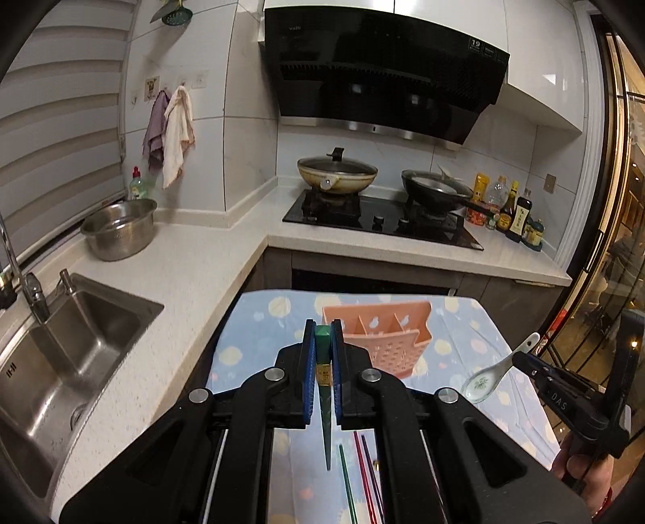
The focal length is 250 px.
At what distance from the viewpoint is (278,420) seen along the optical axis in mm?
63

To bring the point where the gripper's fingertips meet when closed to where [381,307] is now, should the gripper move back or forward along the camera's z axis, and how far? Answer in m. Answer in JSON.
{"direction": "forward", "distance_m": 0.254}

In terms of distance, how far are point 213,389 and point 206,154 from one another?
634 mm

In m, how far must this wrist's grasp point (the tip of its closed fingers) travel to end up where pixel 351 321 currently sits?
0.265

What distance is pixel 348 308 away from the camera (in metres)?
0.370

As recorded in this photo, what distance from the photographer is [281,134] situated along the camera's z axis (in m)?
1.116

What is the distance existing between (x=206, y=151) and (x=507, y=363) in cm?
83.3

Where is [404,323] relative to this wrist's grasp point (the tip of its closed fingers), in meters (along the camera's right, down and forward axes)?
(0.145, 0.074, 0.284)

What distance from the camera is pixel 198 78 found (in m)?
0.515

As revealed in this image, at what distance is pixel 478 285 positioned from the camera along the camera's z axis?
30.33 inches

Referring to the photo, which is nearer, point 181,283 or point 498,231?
point 181,283

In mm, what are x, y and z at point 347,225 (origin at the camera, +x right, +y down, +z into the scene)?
(83, -125, 844)

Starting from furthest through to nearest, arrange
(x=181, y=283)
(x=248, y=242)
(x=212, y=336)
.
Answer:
(x=248, y=242) → (x=181, y=283) → (x=212, y=336)

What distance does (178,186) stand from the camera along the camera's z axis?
2.285 ft

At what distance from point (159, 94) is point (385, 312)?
0.878 m

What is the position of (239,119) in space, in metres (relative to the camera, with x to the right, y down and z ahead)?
(-0.272, -0.461, 0.681)

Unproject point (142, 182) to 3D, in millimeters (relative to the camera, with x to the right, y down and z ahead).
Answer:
(-639, -278, 672)

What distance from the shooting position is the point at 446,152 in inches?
41.86

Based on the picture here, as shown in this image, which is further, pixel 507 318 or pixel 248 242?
pixel 507 318

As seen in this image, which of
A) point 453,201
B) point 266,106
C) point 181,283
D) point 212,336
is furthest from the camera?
point 266,106

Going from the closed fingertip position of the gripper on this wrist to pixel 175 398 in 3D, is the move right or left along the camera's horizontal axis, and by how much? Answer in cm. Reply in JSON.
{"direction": "left", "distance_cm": 23.2}

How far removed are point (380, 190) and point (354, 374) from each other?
122.0 cm

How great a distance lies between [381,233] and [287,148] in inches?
27.34

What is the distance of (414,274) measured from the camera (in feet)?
2.533

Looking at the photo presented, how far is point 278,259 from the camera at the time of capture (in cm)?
79.3
